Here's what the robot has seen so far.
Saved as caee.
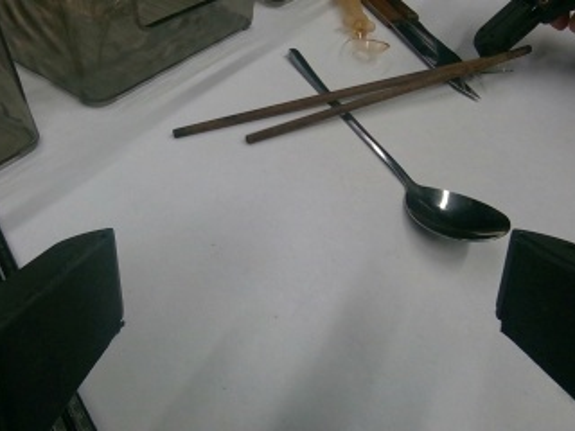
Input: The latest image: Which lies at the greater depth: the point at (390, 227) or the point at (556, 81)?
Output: The point at (556, 81).
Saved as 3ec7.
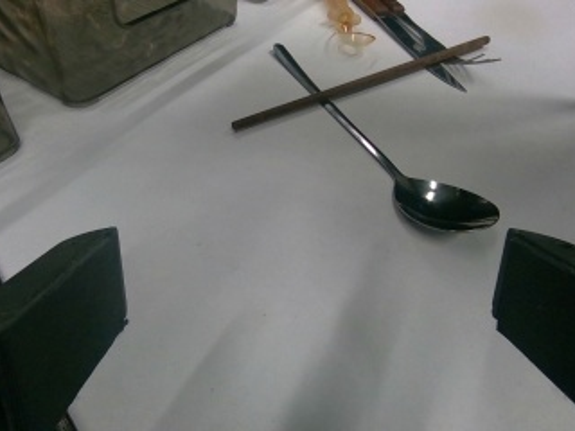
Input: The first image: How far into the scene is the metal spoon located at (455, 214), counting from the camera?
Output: Approx. 7.2 inches.
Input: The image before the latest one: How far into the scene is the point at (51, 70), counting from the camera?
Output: Approx. 7.8 inches.
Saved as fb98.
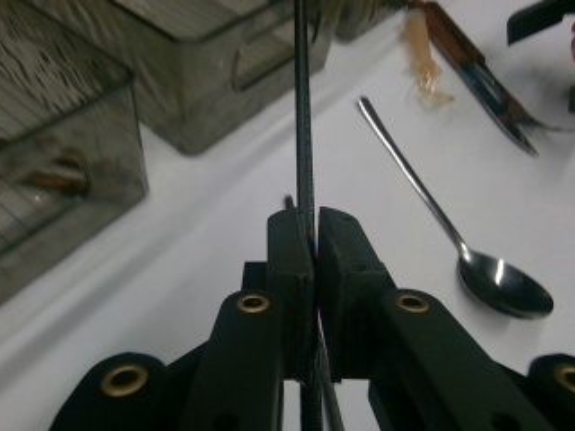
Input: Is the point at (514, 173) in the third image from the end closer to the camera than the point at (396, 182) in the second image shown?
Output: No.
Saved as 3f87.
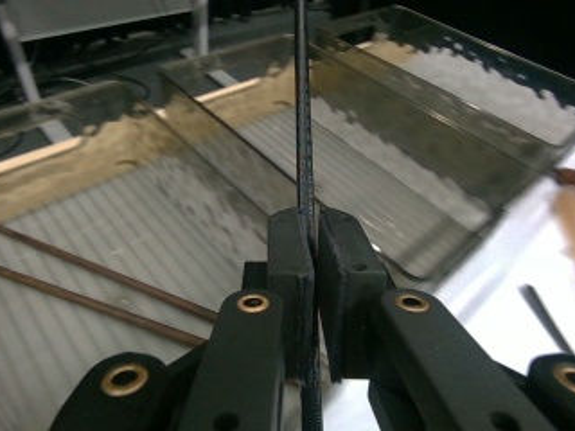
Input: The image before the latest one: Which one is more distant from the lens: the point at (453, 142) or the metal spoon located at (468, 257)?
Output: The point at (453, 142).
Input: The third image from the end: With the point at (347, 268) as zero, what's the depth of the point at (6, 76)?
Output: Approx. 1.5 inches.
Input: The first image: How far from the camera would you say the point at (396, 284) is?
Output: Approx. 6.6 inches.
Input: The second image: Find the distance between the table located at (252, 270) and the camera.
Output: Approx. 6.1 inches.
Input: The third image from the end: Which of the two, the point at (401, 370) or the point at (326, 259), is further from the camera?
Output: The point at (326, 259).
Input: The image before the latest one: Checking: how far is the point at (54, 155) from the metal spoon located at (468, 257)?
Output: Approx. 8.4 inches.
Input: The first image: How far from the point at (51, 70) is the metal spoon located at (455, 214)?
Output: Approx. 8.5 inches.
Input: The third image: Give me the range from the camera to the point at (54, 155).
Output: Approx. 5.6 inches.
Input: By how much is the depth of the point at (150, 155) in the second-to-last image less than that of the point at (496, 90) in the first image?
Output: 2.4 inches.
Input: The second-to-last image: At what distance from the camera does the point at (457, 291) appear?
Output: Approx. 8.5 inches.
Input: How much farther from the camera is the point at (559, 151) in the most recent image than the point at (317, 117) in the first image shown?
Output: 3.2 inches.
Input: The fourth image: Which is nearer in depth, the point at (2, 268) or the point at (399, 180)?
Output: The point at (2, 268).
